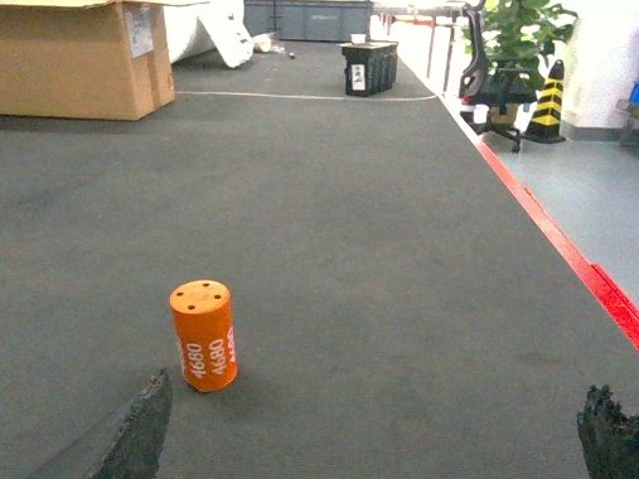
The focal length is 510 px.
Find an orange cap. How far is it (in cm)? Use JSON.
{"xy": [199, 304], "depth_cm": 37.8}
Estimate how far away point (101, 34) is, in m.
1.08
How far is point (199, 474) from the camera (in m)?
0.35
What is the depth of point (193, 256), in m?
0.62
